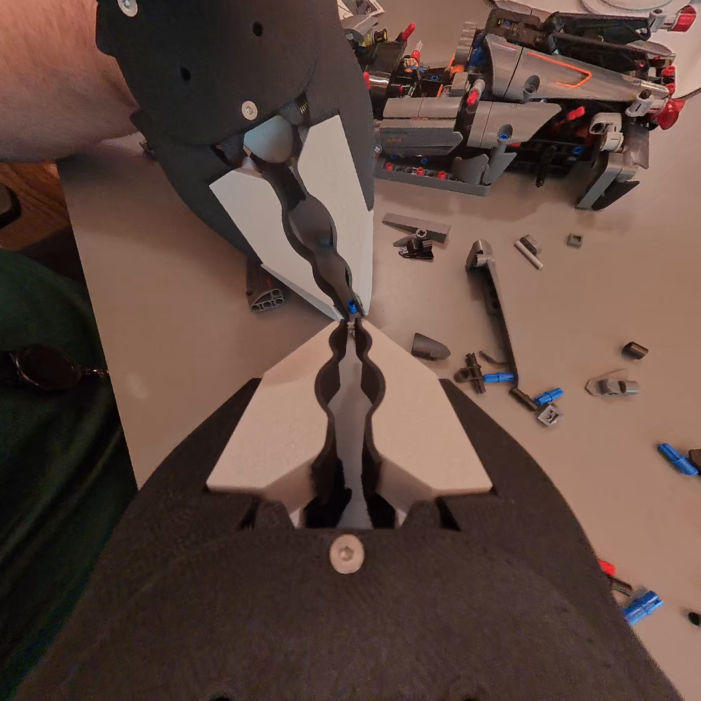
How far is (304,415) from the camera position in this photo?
3.17 inches

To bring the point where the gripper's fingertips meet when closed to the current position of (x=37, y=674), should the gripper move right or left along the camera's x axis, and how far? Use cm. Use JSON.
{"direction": "left", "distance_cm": 4.3}

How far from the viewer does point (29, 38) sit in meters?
0.170

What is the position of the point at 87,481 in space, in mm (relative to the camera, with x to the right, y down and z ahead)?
(-155, 77, 174)

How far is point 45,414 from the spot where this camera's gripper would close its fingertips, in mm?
185

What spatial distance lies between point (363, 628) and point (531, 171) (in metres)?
0.274

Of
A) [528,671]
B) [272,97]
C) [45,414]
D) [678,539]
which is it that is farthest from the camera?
[45,414]

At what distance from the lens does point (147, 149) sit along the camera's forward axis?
0.264m

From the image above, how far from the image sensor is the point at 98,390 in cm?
19.8

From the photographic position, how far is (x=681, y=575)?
5.31 inches

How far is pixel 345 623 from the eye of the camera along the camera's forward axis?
42 millimetres

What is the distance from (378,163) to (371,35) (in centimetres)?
9.6

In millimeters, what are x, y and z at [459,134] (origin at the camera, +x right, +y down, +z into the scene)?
(68, -133, 182)

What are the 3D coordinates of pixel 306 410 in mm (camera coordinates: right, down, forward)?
(-12, 17, 82)

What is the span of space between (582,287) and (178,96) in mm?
230

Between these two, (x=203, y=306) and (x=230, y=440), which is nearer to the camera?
(x=230, y=440)

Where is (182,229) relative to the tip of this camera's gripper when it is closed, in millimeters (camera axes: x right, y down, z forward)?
(-136, -83, 84)

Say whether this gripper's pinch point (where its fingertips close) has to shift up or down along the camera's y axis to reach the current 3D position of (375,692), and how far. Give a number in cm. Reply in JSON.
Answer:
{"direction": "down", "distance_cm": 5.7}

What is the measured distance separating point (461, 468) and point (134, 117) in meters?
0.169

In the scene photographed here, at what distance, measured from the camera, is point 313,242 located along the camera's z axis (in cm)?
21.9

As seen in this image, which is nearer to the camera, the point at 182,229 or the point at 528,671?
the point at 528,671

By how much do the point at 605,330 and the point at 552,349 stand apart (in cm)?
3.3

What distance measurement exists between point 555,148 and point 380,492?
0.244 meters

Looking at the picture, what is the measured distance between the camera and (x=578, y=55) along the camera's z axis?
168 mm

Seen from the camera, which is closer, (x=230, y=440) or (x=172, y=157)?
(x=230, y=440)

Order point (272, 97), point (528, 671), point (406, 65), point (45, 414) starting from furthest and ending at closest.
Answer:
point (406, 65)
point (45, 414)
point (272, 97)
point (528, 671)

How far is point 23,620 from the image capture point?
15.8 cm
